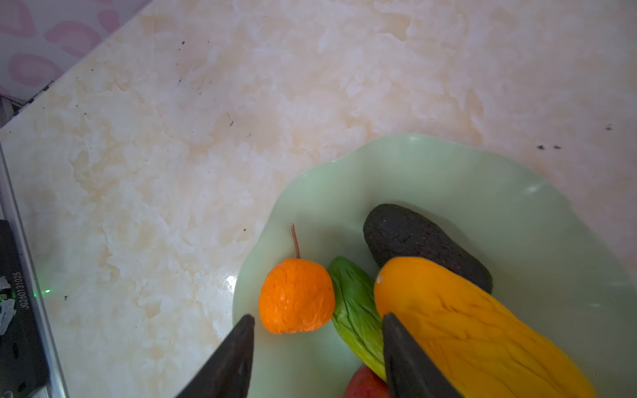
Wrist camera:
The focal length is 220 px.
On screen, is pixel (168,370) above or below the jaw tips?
Below.
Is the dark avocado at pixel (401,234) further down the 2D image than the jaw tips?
No.
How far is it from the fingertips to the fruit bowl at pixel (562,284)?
6.0 in.
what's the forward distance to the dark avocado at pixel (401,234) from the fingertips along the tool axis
2.6 in.
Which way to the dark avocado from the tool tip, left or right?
Right.
